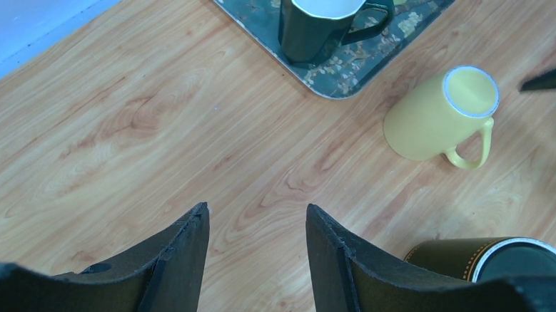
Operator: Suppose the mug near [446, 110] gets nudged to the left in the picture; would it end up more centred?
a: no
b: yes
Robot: b: yes
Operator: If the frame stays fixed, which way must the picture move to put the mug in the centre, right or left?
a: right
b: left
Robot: b: left
